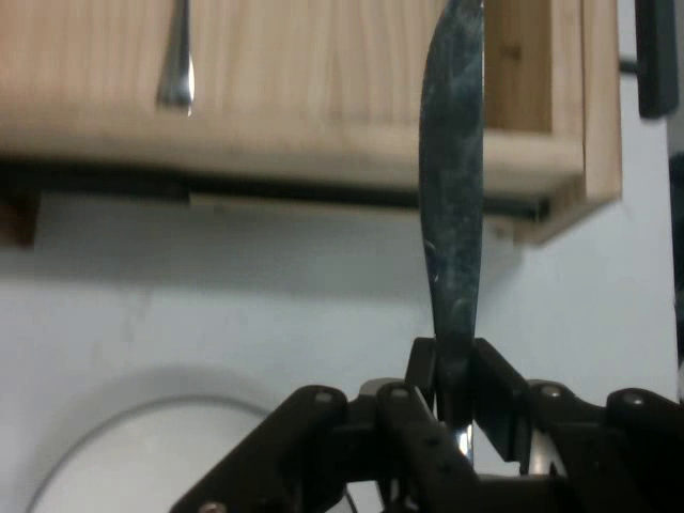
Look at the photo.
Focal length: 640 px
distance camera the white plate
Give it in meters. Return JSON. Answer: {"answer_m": 0.340}
